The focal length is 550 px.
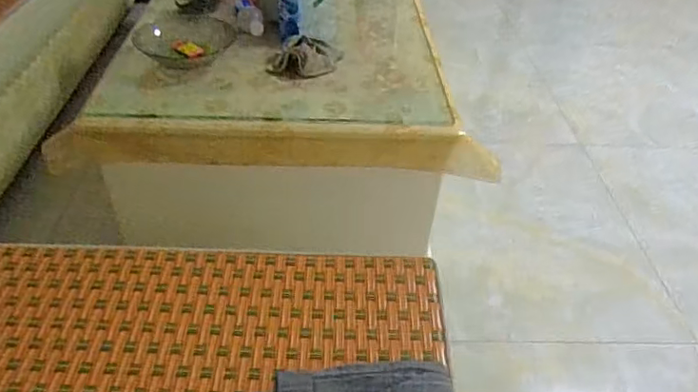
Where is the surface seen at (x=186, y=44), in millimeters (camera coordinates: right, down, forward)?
(-377, -352, 1282)

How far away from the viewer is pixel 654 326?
1370 millimetres

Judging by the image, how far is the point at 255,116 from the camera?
108.9 cm

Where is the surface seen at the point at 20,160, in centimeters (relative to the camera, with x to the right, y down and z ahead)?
(-96.6, -10.5, 162.2)

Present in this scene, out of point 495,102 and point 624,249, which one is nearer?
point 624,249

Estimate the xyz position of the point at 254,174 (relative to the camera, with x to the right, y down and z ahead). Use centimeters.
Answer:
(-23.0, -5.2, 134.2)

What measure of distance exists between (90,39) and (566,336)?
1994 mm

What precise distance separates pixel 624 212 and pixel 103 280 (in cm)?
143.1

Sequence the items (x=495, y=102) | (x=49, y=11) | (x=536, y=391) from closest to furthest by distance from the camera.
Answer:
(x=536, y=391)
(x=49, y=11)
(x=495, y=102)

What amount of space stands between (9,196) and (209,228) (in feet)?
2.274

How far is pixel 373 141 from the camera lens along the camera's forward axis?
1.091 m

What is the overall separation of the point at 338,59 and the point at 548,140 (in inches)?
41.89

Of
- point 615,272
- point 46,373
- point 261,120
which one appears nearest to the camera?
point 46,373

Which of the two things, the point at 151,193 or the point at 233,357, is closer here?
the point at 233,357

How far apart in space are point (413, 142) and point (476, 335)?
537mm

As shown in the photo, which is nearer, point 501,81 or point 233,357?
point 233,357

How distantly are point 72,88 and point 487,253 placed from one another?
63.75 inches

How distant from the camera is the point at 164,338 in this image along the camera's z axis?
72.8 centimetres

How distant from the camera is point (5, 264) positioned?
0.813 m

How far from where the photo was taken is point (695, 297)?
1405 millimetres

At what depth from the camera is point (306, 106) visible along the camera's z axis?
1.155 m

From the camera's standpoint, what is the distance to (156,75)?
1.213 meters

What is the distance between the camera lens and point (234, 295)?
0.789 metres
